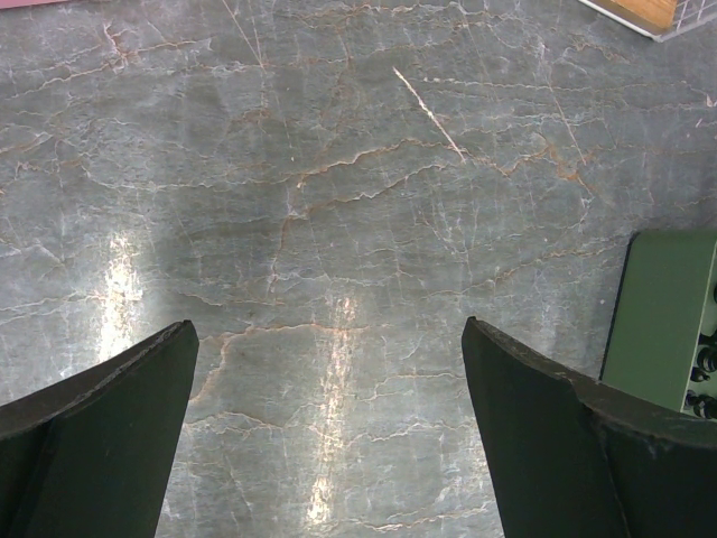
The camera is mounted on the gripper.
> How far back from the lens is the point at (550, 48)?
Somewhere near 30.8 cm.
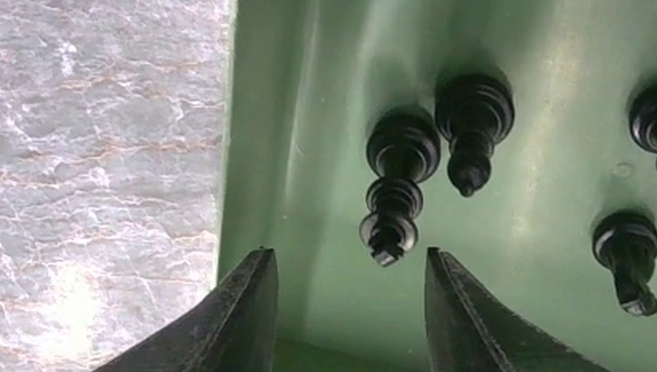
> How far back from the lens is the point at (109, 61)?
Somewhere near 18.8 cm.
